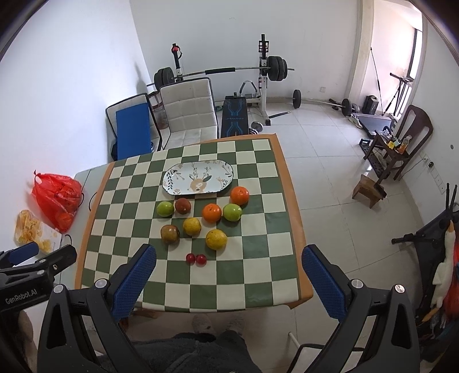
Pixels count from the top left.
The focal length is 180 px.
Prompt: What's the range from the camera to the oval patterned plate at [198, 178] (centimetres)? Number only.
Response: 68.1

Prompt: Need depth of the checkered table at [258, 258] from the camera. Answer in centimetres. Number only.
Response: 50.1

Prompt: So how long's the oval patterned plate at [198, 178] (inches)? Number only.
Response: 11.4

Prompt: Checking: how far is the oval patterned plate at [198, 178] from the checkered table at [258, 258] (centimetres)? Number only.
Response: 37.5

